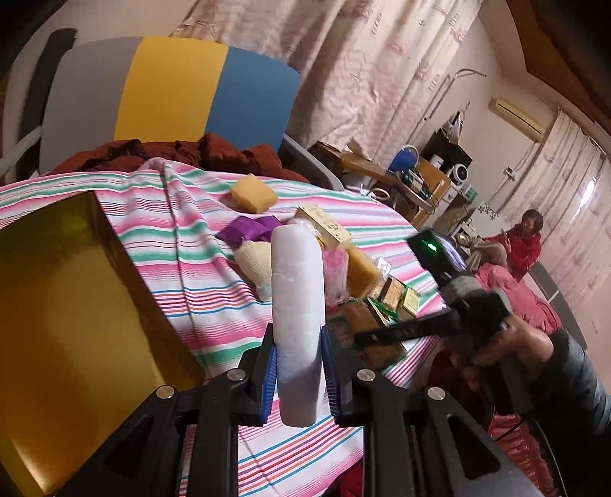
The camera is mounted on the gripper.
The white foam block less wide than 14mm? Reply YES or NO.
NO.
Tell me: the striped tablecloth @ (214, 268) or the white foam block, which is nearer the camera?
The white foam block.
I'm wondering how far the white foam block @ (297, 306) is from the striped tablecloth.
Roughly 199mm.
